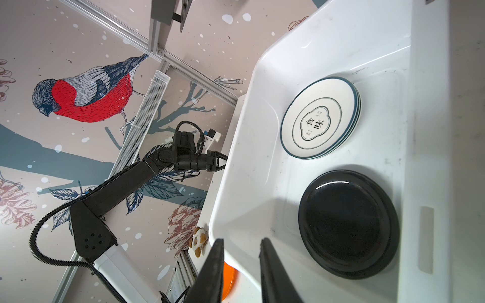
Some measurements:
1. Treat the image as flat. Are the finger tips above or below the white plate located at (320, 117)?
Below.
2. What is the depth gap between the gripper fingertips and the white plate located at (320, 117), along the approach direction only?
11.7in.
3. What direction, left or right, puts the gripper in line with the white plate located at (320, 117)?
Right.
